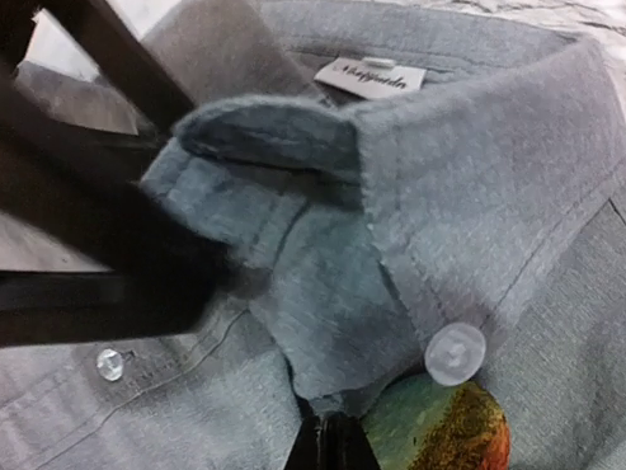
point (592,315) camera range ... 3.9 in.
point (346,89) observed depth ... 5.2 in.
d(point (386,85), point (230,57)) ... 2.0 in.
